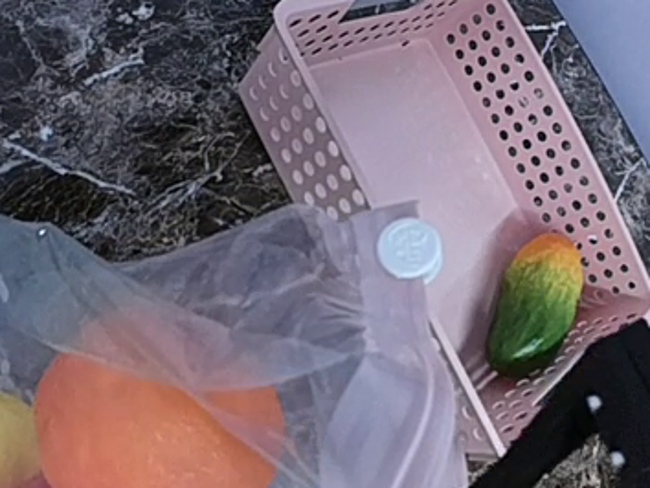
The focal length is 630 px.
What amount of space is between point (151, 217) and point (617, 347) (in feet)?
0.881

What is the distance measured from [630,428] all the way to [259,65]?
30.0 cm

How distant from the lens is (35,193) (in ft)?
1.050

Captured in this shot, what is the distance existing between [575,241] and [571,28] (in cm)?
35.6

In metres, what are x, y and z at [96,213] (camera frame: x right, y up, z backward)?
(-0.127, 0.016, -0.335)

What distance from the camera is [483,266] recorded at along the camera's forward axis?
1.512 feet

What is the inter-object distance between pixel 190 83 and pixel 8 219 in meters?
0.146

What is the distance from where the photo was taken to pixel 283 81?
0.352 meters

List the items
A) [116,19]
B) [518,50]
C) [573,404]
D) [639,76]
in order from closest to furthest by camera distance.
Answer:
[573,404]
[116,19]
[518,50]
[639,76]

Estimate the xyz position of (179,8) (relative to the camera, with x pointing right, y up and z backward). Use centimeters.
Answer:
(-9.9, 15.7, -39.4)

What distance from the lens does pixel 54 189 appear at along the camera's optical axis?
32.5 centimetres

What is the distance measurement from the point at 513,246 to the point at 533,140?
85 mm

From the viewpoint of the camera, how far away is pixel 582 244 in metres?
0.470

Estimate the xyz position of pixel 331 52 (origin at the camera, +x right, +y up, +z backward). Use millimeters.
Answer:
(4, 134, -427)

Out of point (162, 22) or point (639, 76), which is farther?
point (639, 76)

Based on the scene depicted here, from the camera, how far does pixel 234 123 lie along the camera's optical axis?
0.393 metres

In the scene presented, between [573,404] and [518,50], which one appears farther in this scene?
[518,50]

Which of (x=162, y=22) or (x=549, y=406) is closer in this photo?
(x=549, y=406)

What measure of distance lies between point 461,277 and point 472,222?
48 millimetres

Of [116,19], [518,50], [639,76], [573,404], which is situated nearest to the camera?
[573,404]

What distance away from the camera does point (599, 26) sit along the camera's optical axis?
0.667 m

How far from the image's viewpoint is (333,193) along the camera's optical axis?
358 mm

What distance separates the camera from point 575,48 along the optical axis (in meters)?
0.624
